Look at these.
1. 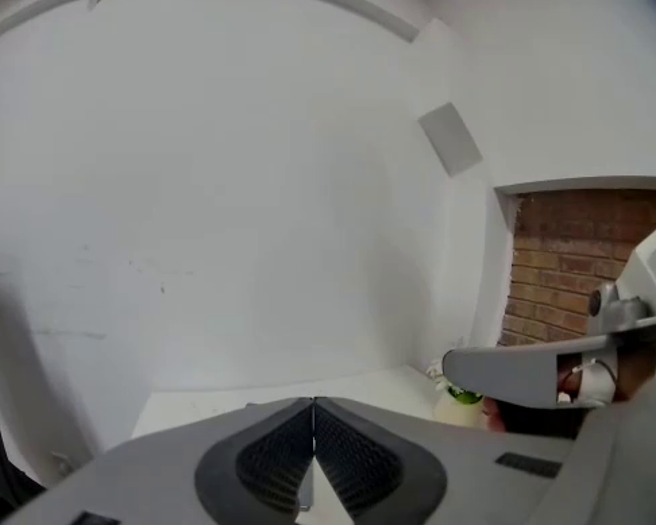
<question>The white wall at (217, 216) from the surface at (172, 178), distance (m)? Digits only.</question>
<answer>0.141</answer>
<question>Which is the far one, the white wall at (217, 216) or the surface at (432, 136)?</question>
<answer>surface at (432, 136)</answer>
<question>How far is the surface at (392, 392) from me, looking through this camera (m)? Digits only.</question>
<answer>0.494</answer>
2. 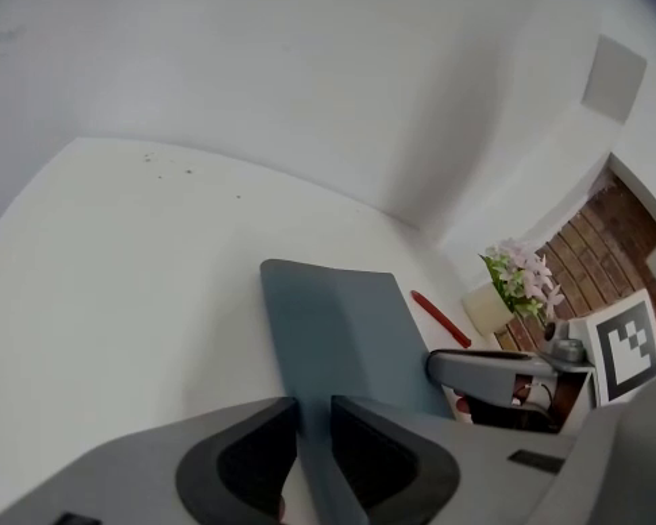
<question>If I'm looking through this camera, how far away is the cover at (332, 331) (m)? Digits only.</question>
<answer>0.152</answer>
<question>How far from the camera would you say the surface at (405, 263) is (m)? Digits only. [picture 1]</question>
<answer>0.642</answer>
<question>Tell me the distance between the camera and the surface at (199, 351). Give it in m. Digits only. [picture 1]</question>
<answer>0.400</answer>
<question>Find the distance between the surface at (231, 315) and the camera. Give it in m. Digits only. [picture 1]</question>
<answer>0.435</answer>
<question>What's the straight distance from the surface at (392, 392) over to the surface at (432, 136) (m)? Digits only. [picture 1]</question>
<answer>0.873</answer>
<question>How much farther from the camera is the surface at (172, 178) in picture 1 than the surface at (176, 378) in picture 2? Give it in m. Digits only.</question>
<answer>0.302</answer>
